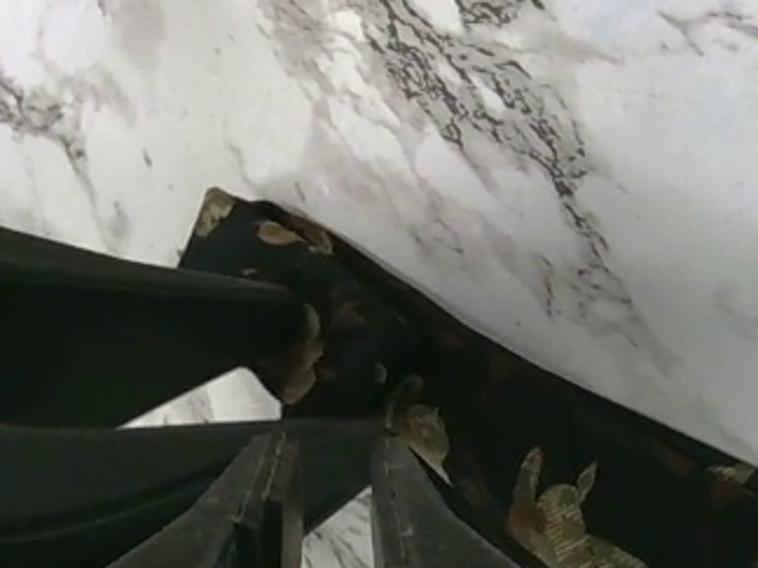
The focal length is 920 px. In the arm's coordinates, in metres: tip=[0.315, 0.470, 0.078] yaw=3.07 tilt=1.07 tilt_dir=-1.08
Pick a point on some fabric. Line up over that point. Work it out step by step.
Fabric: at (607, 503)
Going straight down, the gripper lands at: (331, 460)
Gap right in the image: about 0.024 m
Gap up in the image: about -0.011 m
Image right, in the arm's axes = (cos(yaw), sin(yaw)) = (cos(3.07), sin(3.07)) = (-0.997, 0.072)
Image up, in the arm's axes = (-sin(yaw), cos(yaw)) = (-0.072, -0.997)
Move = gap right * image right + gap up * image up = 0.024 * (-0.997, 0.072) + (-0.011) * (-0.072, -0.997) = (-0.023, 0.013) m
New position = tip + move = (0.315, 0.470) + (-0.023, 0.013) = (0.292, 0.483) m
Distance to move = sqrt((-0.023)^2 + 0.013^2) = 0.026 m
Lined up already (within 0.02 m)? 0.026 >= 0.02, so no
